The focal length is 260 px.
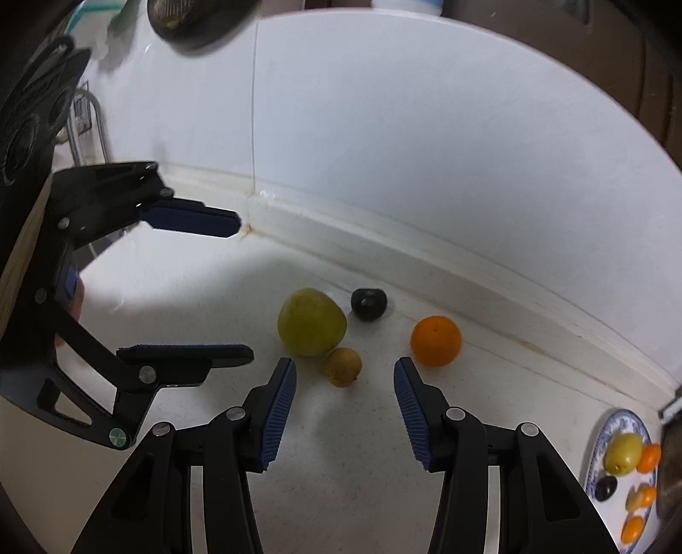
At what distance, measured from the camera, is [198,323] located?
198mm

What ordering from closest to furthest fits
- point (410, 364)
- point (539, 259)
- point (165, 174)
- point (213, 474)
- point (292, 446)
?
point (213, 474)
point (410, 364)
point (292, 446)
point (539, 259)
point (165, 174)

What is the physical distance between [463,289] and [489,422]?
11.6 centimetres

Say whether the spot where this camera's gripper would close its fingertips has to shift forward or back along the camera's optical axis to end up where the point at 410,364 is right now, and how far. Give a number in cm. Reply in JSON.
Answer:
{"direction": "back", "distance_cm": 1.9}

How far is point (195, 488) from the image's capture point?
0.366 feet

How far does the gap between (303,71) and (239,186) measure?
15.3cm

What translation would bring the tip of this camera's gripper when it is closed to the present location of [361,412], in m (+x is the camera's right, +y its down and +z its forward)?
(0.010, 0.046, 0.037)

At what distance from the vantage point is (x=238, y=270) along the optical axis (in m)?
0.244

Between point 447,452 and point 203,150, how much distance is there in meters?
0.362

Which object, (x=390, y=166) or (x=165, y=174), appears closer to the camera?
(x=390, y=166)

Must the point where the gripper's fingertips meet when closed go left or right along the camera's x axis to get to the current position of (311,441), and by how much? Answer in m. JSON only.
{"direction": "left", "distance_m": 0.022}

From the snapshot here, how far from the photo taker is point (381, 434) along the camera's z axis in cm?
15.6

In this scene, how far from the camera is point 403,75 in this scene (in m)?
0.134

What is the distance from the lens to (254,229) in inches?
11.25

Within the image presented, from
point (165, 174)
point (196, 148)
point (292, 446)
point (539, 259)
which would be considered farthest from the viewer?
point (165, 174)

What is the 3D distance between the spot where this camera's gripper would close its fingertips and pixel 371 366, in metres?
0.068

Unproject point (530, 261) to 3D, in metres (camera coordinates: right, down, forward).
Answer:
(0.157, -0.026, 0.181)

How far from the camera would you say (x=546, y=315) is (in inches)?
7.40

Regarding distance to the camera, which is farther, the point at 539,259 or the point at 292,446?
the point at 539,259

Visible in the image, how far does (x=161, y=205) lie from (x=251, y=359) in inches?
3.66

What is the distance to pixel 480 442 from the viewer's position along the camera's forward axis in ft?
0.202

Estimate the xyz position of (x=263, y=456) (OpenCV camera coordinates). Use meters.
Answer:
(-0.025, 0.050, 0.065)

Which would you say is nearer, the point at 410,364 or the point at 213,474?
the point at 213,474

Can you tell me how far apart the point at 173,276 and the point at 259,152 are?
15.5cm

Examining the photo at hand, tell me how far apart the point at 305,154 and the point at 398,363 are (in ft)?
0.640

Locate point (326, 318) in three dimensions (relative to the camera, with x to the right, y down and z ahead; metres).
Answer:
(-0.012, 0.017, 0.166)

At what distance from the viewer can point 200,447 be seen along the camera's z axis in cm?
6.3
